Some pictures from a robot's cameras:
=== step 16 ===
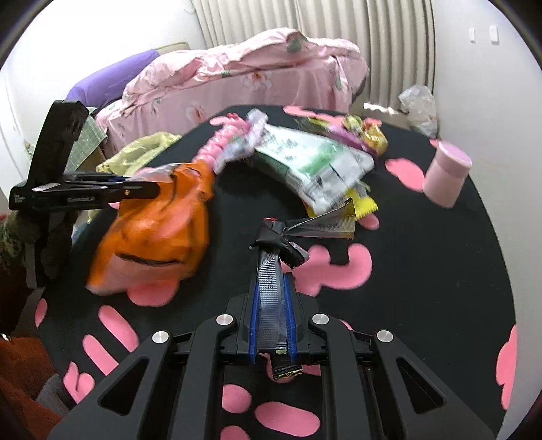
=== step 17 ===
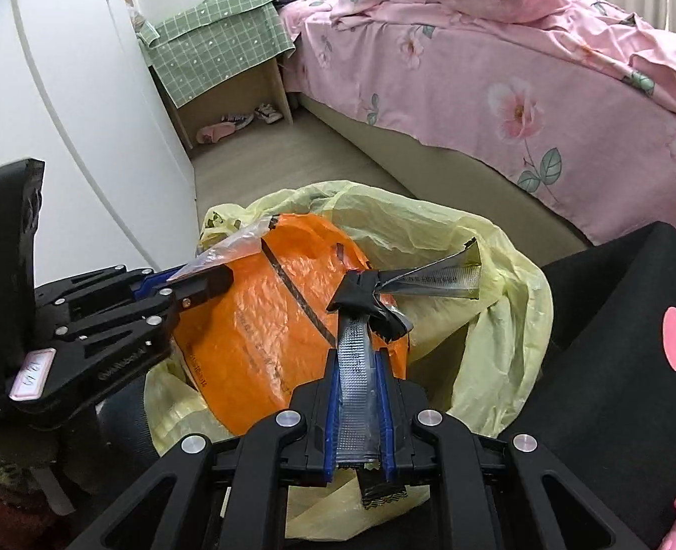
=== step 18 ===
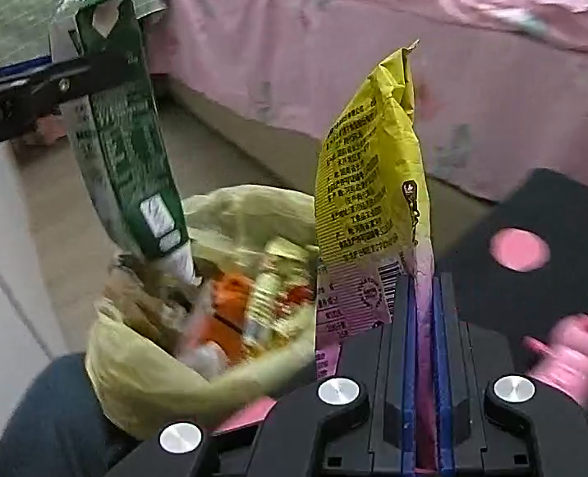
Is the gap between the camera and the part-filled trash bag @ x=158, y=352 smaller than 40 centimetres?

Yes.

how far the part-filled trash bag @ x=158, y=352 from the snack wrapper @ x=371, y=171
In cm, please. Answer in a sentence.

It comes to 25.0 centimetres.

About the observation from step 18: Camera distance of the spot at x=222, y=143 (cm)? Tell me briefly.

Close to 161.2 centimetres.

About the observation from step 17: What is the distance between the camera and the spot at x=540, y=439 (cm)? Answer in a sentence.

It's about 9.5 centimetres away.

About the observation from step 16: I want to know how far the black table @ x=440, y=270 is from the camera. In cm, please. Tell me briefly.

14.2 centimetres, roughly.

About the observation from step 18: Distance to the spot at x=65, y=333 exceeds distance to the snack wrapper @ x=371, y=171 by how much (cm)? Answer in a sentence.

My estimate is 96.6 centimetres.

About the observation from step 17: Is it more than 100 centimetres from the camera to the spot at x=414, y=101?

No.

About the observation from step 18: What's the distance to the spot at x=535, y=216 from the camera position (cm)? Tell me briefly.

Looks like 38.2 centimetres.

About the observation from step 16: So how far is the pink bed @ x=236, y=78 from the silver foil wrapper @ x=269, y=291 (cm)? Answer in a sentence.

It comes to 67.4 centimetres.

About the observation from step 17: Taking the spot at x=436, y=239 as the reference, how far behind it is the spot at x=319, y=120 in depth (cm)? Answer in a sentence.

The spot at x=319, y=120 is 125.6 centimetres farther back.

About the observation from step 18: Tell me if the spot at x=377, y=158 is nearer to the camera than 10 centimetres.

No.

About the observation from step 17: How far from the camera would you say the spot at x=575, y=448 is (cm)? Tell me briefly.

Approximately 8.6 centimetres.

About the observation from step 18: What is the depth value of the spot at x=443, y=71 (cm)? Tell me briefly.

Somewhere near 66.3 centimetres.

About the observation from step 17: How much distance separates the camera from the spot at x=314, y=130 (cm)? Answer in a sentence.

I'd estimate 138.4 centimetres.

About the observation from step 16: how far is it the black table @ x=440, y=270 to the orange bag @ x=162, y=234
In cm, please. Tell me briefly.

Roughly 23.7 centimetres in a straight line.

